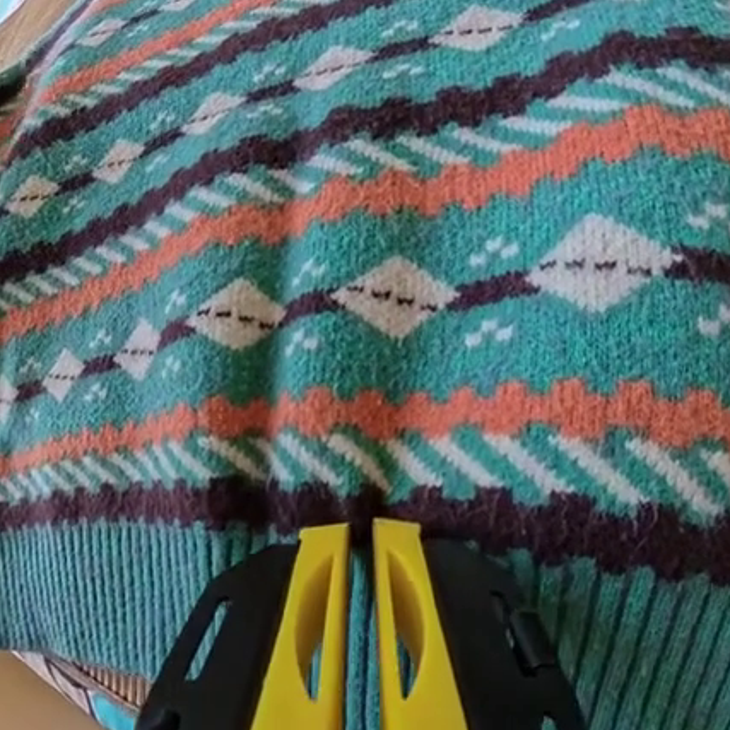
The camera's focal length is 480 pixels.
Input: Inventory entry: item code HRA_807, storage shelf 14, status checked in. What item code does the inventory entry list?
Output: The item code listed is HRA_807.
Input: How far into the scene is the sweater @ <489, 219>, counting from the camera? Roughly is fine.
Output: 14 cm
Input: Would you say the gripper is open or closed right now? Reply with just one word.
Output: Closed
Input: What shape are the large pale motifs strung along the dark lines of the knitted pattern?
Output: They are diamond-shaped.
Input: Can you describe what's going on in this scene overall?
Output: A gripper with yellow fingertips and black sides is positioned over the ribbed hem of a knitted garment. The garment is teal with orange and dark maroon bands, slanted pale dashes and other pale motifs, and it fills most of the view. Small areas of a tan surface and some other patterned material show at the edges.
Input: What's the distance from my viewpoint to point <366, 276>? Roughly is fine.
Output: 14 cm
